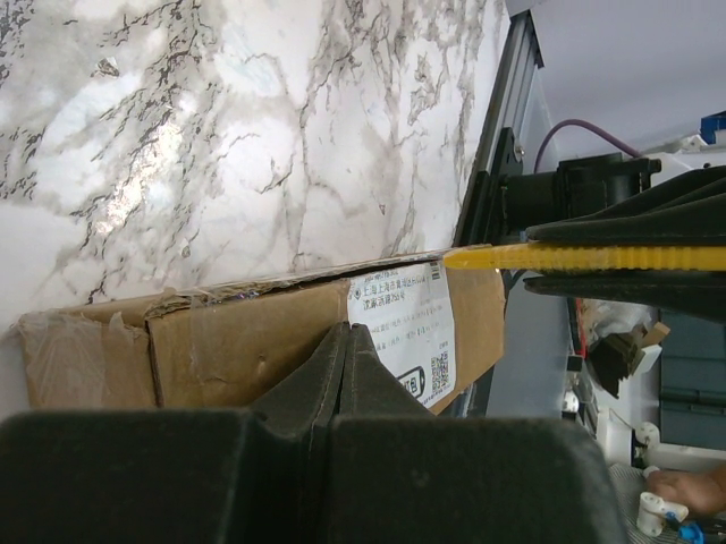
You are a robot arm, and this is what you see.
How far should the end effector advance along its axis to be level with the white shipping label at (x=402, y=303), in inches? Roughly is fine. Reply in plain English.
To be level with the white shipping label at (x=402, y=303), the gripper must still advance 1 in.
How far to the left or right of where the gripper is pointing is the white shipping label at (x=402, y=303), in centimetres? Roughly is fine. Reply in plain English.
The sideways correction needed to align the end effector with the white shipping label at (x=402, y=303) is 2 cm to the right.
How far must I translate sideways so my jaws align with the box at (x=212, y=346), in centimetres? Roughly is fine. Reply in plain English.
I need to move sideways to line up with the box at (x=212, y=346), and the move is 3 cm to the left.
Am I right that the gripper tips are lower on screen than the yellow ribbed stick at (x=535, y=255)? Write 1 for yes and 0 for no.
1.
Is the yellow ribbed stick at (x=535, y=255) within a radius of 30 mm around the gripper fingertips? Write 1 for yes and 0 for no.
0
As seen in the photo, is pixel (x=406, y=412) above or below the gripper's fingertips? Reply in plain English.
Pixel (x=406, y=412) appears below the gripper's fingertips in the photo.
